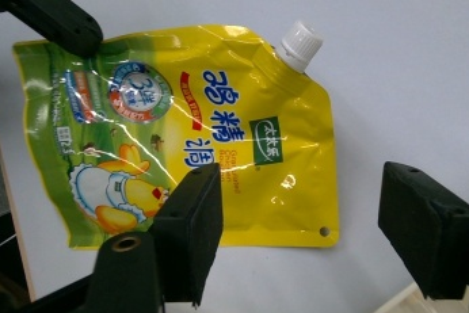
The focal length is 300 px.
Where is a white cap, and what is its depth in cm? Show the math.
Position in the image: (301, 42)
Opposite edges: (287, 63), (311, 28)
Size in pixels = √((311 - 287)² + (63 - 28)²) = 42 px
True size ≈ 2.2 cm
Depth = focal length · true size / size in pixels = 300 · 2.2 / 42 = 15.7 cm
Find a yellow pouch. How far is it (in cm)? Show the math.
Position in the image: (187, 98)
Opposite edges: (28, 137), (333, 135)
Size in pixels = √((333 - 28)² + (137 - 135)²) = 305 px
True size ≈ 19.6 cm
Depth = focal length · true size / size in pixels = 300 · 19.6 / 305 = 19.3 cm
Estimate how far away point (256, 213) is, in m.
0.207
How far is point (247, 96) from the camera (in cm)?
18.3
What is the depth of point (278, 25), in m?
0.309
